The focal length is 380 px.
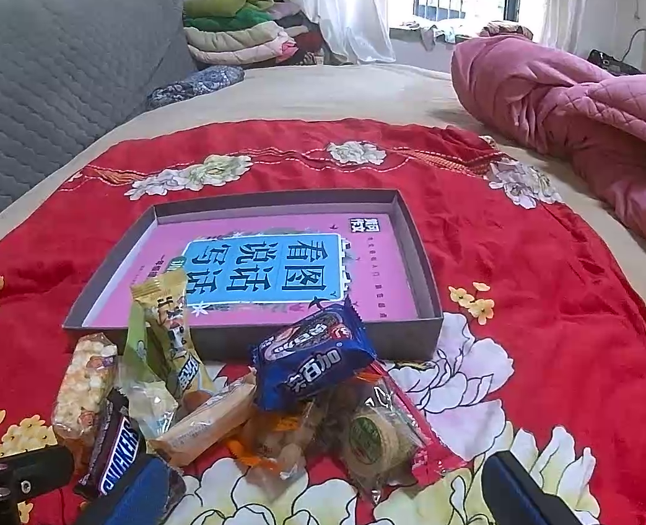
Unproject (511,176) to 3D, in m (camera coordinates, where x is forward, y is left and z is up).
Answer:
(0.537, -0.291, 0.148)

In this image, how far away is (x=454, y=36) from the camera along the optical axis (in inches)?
96.39

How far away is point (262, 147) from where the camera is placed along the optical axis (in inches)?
25.50

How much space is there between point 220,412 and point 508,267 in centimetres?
30.0

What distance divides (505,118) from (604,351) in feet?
2.062

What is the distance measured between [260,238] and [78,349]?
22.8cm

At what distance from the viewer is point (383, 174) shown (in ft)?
1.775

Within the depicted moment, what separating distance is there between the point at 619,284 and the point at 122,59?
1.484m

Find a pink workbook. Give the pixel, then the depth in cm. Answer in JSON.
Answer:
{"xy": [270, 272], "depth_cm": 35.3}

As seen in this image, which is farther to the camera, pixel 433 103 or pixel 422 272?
pixel 433 103

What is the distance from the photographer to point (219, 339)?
25.7 cm

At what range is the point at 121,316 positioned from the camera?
0.309 m

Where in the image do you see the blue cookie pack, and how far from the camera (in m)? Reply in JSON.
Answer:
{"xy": [310, 356], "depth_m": 0.193}

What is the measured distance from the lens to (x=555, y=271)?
1.166 feet

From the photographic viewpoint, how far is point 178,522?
15.9 cm

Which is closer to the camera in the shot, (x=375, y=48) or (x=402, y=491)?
(x=402, y=491)

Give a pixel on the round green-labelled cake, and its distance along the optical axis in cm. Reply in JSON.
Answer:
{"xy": [373, 438], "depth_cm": 17.8}

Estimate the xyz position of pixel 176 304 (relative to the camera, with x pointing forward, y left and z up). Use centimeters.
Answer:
(23.3, 9.5, -2.4)

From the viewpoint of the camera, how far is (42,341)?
283mm
